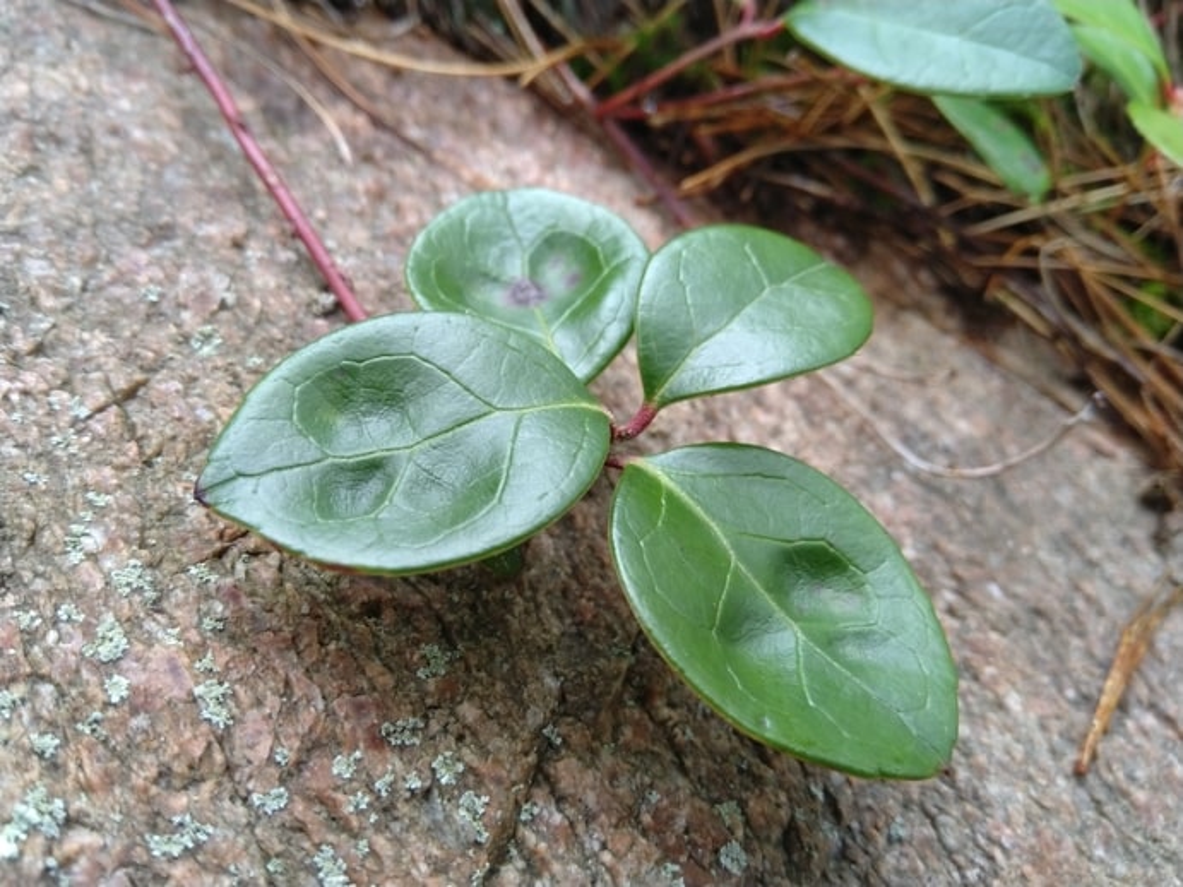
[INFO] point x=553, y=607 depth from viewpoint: 10 cm
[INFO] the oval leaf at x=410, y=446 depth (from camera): 9 cm
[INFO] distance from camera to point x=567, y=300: 11 cm
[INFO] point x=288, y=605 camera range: 9 cm
